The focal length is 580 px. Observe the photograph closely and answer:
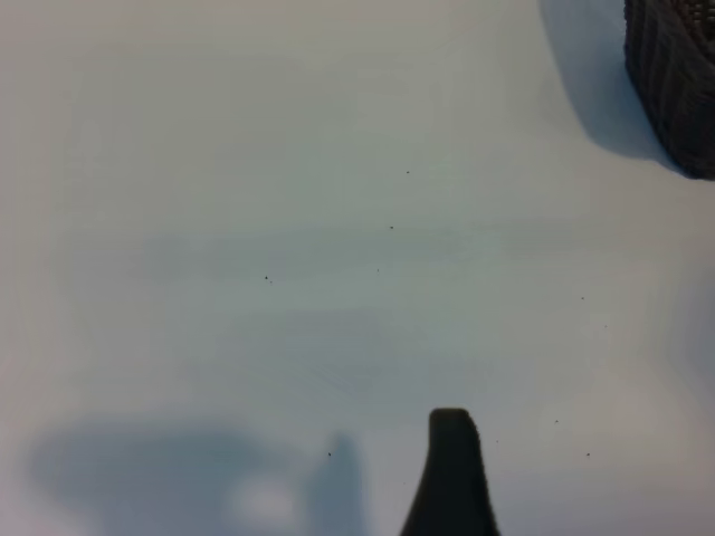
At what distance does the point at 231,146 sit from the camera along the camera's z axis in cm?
36.9

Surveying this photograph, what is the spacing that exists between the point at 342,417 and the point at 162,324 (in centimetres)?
10.6

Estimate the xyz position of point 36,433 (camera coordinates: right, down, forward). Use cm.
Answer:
(-15.3, 8.4, 27.2)

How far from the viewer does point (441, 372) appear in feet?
0.96

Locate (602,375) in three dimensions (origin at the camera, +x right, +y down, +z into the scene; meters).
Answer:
(0.122, 0.063, 0.297)

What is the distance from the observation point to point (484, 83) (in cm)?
40.8

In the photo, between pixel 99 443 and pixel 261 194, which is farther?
pixel 261 194

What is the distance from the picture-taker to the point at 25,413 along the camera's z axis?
0.28 meters

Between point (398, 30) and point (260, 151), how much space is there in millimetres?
152

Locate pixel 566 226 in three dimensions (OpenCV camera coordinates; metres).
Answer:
(0.120, -0.016, 0.345)

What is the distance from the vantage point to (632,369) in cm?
29.9

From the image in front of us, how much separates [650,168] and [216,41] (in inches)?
12.22

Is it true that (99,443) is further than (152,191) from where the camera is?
No

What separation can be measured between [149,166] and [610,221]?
283mm

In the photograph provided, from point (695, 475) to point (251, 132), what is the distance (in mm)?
310

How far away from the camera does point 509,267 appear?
1.076ft

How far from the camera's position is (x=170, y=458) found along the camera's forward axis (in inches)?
10.56

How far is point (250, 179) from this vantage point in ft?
1.17

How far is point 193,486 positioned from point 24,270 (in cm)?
15.5

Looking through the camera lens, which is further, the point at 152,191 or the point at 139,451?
the point at 152,191

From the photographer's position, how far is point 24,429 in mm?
273
